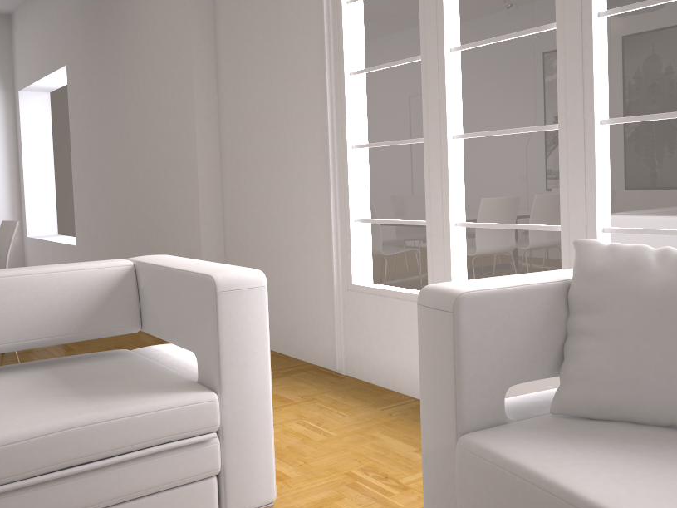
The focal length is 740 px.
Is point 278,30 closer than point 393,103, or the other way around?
point 393,103

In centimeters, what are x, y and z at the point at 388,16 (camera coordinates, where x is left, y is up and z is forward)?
(-26, 123, 375)

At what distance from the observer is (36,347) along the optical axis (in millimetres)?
2484

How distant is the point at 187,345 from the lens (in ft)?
7.73

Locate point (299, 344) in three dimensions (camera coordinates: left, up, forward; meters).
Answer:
(0.25, -0.57, 4.66)

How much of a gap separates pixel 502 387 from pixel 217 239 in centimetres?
379

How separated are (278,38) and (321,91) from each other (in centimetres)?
59

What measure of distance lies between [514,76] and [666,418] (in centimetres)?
178

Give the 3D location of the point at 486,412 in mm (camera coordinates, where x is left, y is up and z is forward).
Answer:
(-364, -390, 1836)

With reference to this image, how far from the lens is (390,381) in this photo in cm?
393

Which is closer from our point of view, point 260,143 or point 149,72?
point 260,143

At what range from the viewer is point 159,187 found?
5.87 meters

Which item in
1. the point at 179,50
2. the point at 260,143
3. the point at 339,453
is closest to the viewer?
the point at 339,453

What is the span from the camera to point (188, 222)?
546 centimetres

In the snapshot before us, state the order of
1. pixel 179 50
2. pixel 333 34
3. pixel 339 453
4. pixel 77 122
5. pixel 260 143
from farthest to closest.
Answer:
pixel 77 122
pixel 179 50
pixel 260 143
pixel 333 34
pixel 339 453

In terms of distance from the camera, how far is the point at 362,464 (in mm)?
2938

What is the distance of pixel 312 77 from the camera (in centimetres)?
428

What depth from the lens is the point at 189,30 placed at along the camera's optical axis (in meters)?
5.18

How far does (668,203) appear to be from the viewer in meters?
2.61

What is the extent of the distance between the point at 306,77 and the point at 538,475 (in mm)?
3235

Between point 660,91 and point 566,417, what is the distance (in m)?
1.34

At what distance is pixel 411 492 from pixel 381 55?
222 cm

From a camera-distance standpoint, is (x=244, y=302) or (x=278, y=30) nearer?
(x=244, y=302)
